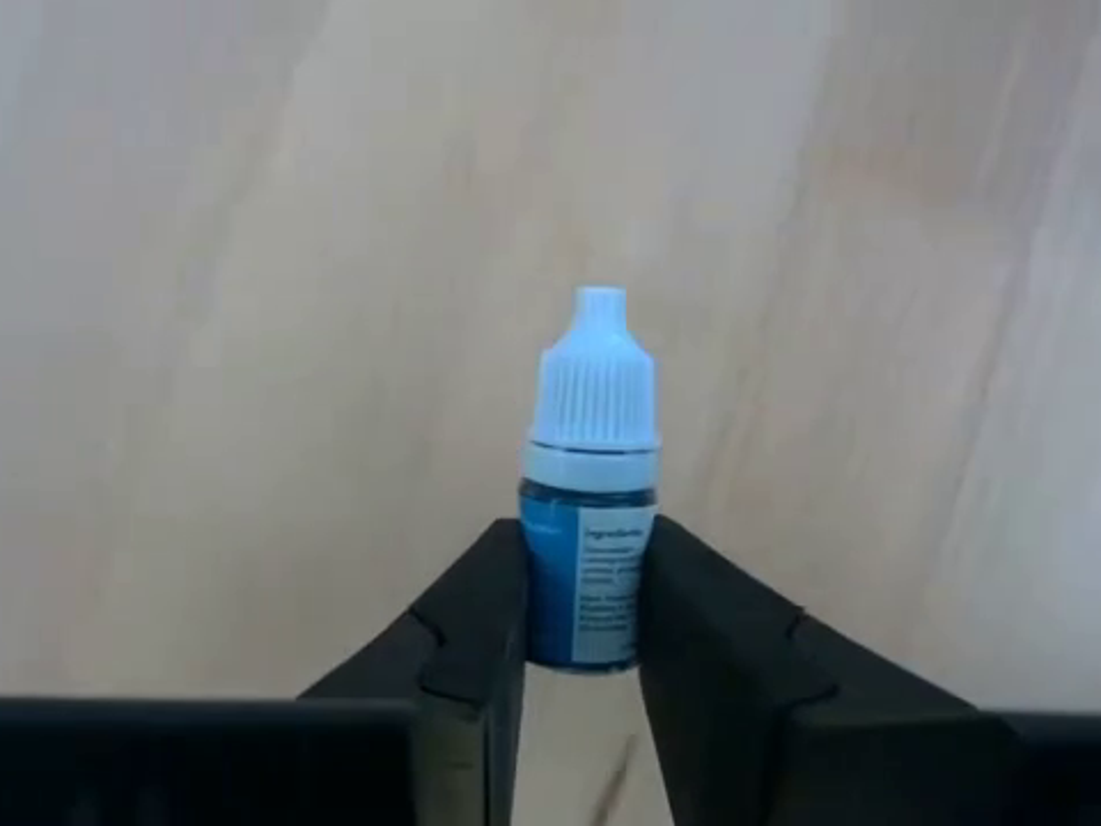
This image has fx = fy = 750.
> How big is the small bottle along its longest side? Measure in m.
approximately 0.049 m
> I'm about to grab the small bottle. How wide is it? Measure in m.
approximately 0.016 m
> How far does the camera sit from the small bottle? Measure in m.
approximately 0.090 m
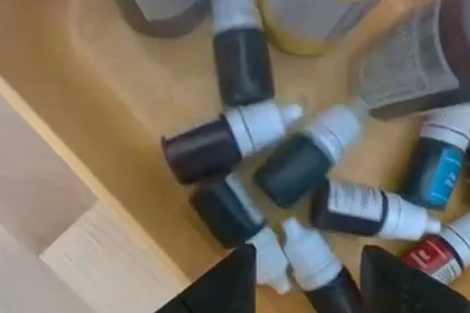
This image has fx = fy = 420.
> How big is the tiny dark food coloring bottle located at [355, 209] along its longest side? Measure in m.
approximately 0.048 m
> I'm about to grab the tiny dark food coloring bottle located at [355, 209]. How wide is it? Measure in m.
approximately 0.016 m
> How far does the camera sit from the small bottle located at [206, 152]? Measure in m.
approximately 0.143 m
